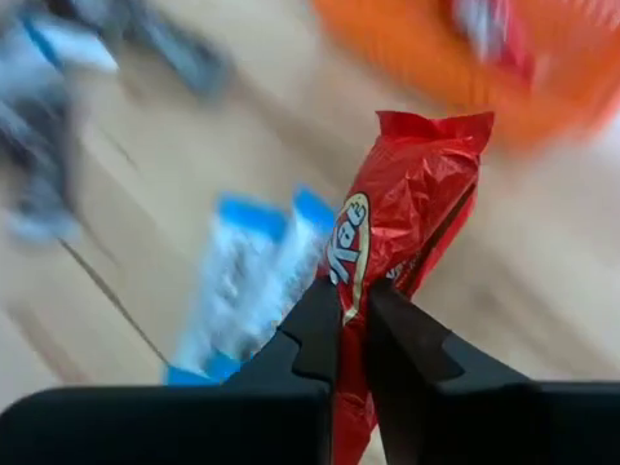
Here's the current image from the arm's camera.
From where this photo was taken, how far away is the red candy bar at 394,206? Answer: 9.5 centimeters.
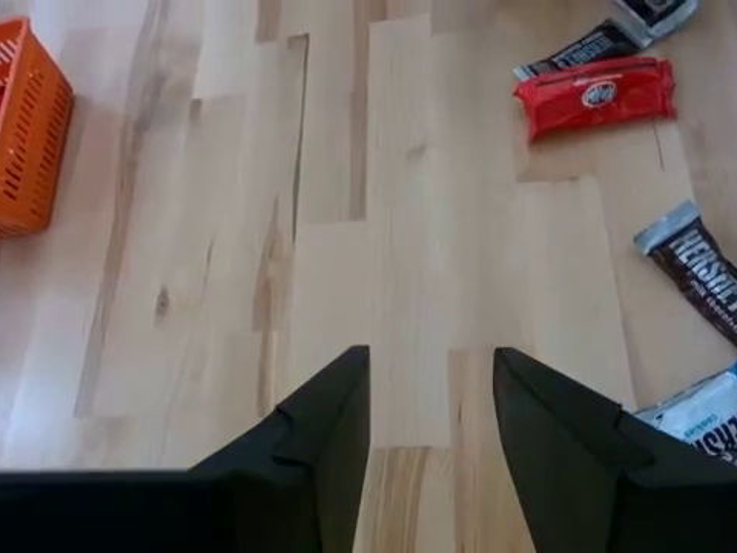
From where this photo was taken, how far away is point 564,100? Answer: 27.3 centimeters.
